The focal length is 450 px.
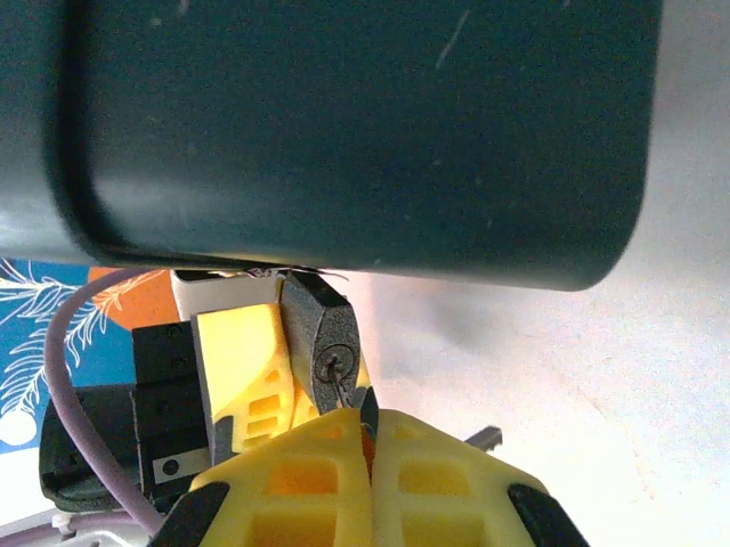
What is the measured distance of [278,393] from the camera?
13.3 cm

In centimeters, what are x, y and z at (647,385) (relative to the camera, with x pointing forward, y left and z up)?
(12.3, -7.9, -3.1)

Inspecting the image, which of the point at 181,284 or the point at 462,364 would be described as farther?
the point at 462,364

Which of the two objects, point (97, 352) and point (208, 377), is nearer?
point (208, 377)

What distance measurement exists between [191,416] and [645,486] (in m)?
0.160

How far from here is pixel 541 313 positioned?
0.535 feet

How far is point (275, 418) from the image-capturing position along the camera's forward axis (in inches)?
5.57

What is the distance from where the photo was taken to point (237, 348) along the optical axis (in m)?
0.130

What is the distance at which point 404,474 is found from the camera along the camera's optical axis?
7.0cm

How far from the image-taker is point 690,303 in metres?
0.108

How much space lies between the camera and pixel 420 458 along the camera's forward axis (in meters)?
0.072

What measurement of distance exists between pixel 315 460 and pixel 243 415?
0.068 metres

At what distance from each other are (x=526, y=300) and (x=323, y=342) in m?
0.092

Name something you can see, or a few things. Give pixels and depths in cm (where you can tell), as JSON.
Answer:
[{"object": "painted box", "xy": [342, 125]}, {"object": "padlock", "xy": [329, 351], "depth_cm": 11.6}, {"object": "key", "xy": [340, 396], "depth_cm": 12.0}]

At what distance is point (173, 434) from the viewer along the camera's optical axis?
181 millimetres

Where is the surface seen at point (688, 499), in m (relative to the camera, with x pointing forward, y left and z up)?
(0.115, -0.084, -0.059)

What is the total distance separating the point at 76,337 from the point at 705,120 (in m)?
0.766

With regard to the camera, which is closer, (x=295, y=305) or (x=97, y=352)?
(x=295, y=305)
